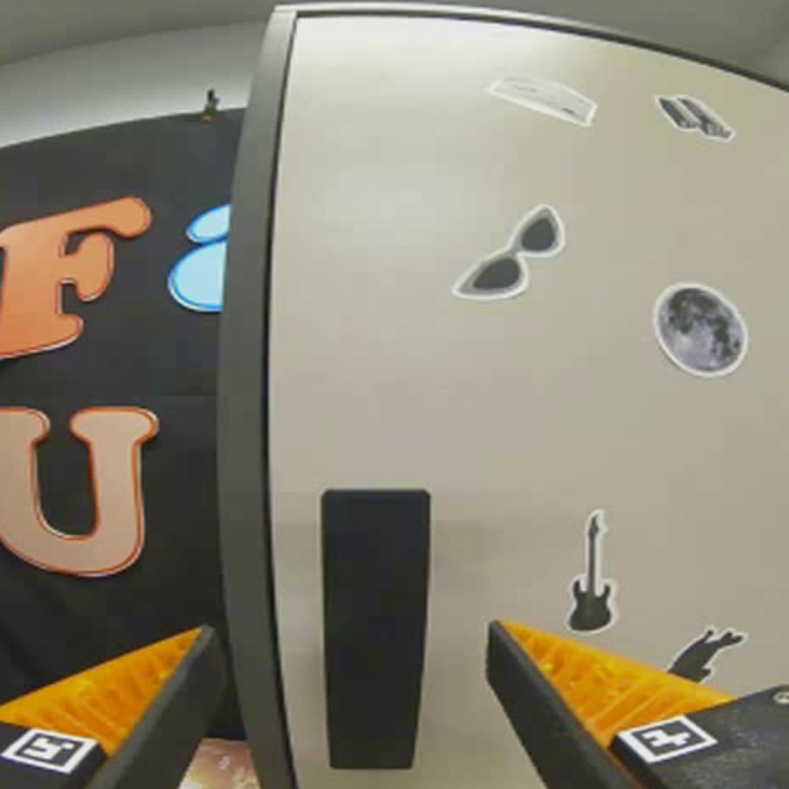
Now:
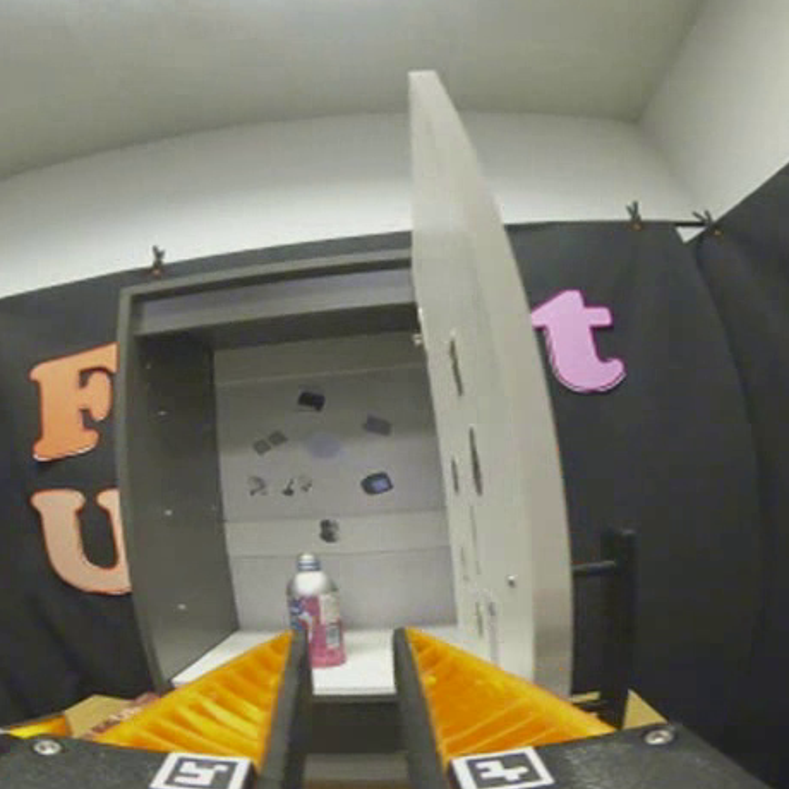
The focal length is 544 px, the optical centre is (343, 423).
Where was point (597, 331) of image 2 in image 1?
hidden
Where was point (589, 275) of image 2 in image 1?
hidden
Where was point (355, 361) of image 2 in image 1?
hidden
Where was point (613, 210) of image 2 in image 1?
hidden
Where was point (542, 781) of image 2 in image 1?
on the gripper
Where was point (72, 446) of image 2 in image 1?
[40, 340]
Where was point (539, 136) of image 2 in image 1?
hidden
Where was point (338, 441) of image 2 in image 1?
hidden
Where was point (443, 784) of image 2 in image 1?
on the gripper
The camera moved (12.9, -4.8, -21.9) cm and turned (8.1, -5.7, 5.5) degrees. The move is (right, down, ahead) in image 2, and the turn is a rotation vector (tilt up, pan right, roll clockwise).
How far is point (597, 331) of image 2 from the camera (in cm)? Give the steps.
Match in image 1: hidden, so can't triangulate
Depth ≈ 109.8 cm
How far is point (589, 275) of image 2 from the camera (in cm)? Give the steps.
Match in image 1: hidden, so can't triangulate
Depth ≈ 113.9 cm
